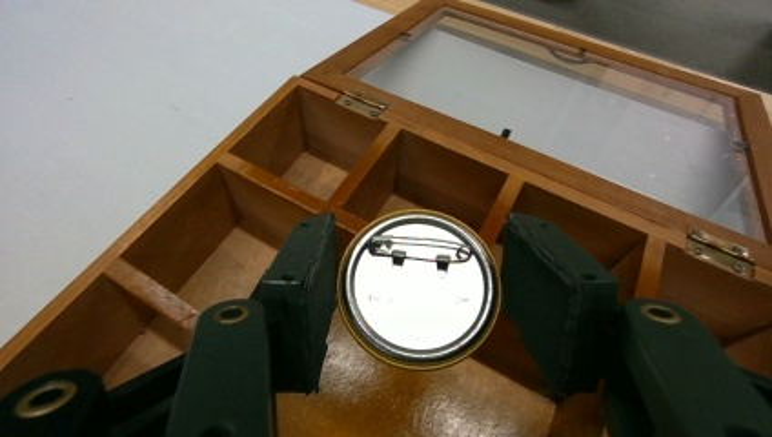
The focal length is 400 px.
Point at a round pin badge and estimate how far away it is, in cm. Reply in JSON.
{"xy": [419, 288], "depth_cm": 8.9}
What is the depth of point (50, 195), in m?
0.230
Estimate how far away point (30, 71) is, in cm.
28.5
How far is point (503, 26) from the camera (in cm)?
32.4
